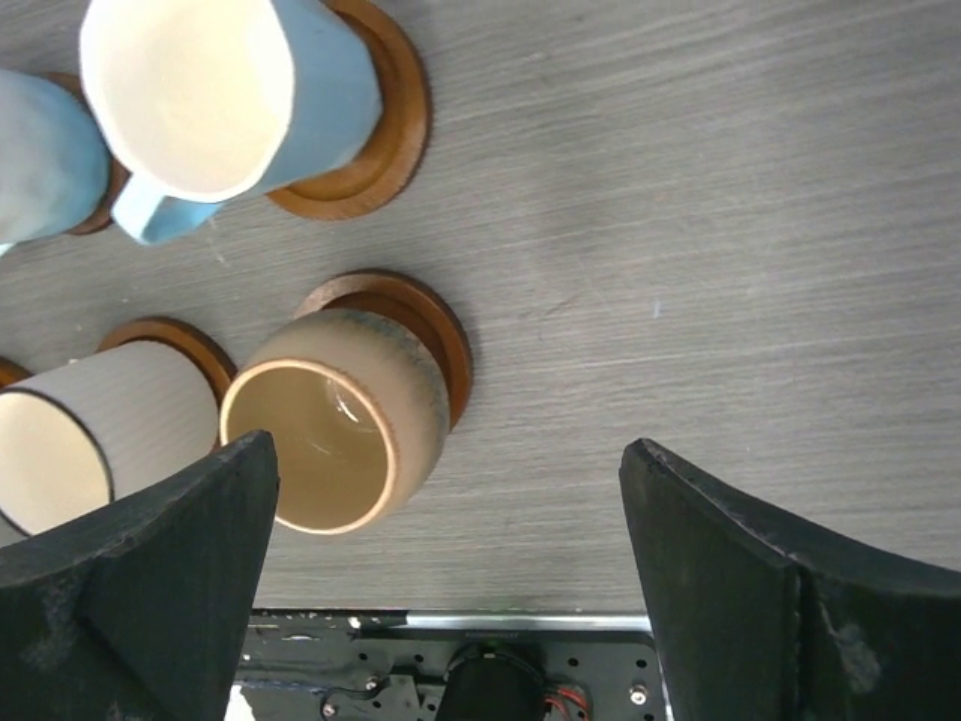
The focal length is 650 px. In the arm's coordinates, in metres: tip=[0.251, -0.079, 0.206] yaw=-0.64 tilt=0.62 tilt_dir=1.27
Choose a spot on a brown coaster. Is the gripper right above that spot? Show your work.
Brown coaster: at (338, 196)
Going straight down, the gripper lands at: (544, 294)
Offset right in the picture ≈ -0.106 m
Offset up in the picture ≈ 0.048 m
Picture right, in the arm's axes = (cos(yaw), sin(yaw)) = (cos(-0.64), sin(-0.64)) = (0.802, -0.597)
Picture up, in the arm's axes = (-sin(yaw), cos(yaw)) = (0.597, 0.802)
Move = offset right × picture right + offset up × picture up = -0.106 × (0.802, -0.597) + 0.048 × (0.597, 0.802) = (-0.056, 0.102) m
Target = tip + move = (0.251, -0.079) + (-0.056, 0.102) = (0.195, 0.023) m
Length of the move = √((-0.056)² + 0.102²) = 0.116 m
Lined up (within 0.02 m)? 0.116 ≥ 0.02, so no
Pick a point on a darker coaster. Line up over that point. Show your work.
Darker coaster: at (86, 226)
Going straight down, the gripper lands at: (544, 294)
Offset right in the picture ≈ -0.273 m
Offset up in the picture ≈ 0.031 m
Picture right, in the arm's axes = (cos(yaw), sin(yaw)) = (cos(-0.64), sin(-0.64)) = (0.802, -0.597)
Picture up, in the arm's axes = (-sin(yaw), cos(yaw)) = (0.597, 0.802)
Move = offset right × picture right + offset up × picture up = -0.273 × (0.802, -0.597) + 0.031 × (0.597, 0.802) = (-0.200, 0.188) m
Target = tip + move = (0.251, -0.079) + (-0.200, 0.188) = (0.051, 0.109) m
Length of the move = √((-0.200)² + 0.188²) = 0.274 m
Lined up to begin with (within 0.02 m)? 0.274 ≥ 0.02, so no
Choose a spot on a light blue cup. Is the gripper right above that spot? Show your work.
Light blue cup: at (231, 89)
Going straight down, the gripper lands at: (544, 294)
Offset right in the picture ≈ -0.100 m
Offset up in the picture ≈ 0.089 m
Picture right, in the arm's axes = (cos(yaw), sin(yaw)) = (cos(-0.64), sin(-0.64)) = (0.802, -0.597)
Picture up, in the arm's axes = (-sin(yaw), cos(yaw)) = (0.597, 0.802)
Move = offset right × picture right + offset up × picture up = -0.100 × (0.802, -0.597) + 0.089 × (0.597, 0.802) = (-0.027, 0.131) m
Target = tip + move = (0.251, -0.079) + (-0.027, 0.131) = (0.224, 0.052) m
Length of the move = √((-0.027)² + 0.131²) = 0.134 m
Lined up (within 0.02 m)? 0.134 ≥ 0.02, so no
